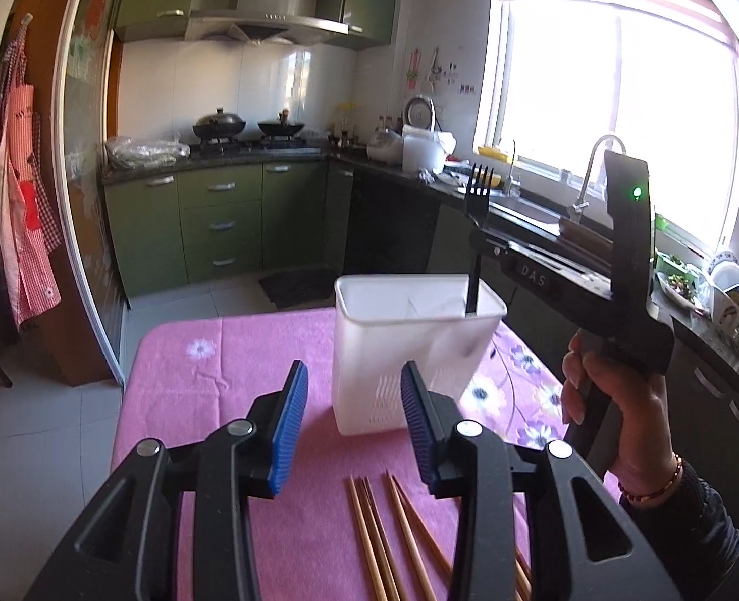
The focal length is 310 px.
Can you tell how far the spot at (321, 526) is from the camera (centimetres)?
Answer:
22 centimetres.
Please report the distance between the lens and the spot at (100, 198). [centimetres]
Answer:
102 centimetres.
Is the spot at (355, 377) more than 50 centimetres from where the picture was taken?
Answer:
No.
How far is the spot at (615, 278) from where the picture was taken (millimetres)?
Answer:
130 millimetres.
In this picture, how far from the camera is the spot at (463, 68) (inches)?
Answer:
53 inches.
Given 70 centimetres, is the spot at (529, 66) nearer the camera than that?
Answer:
No.
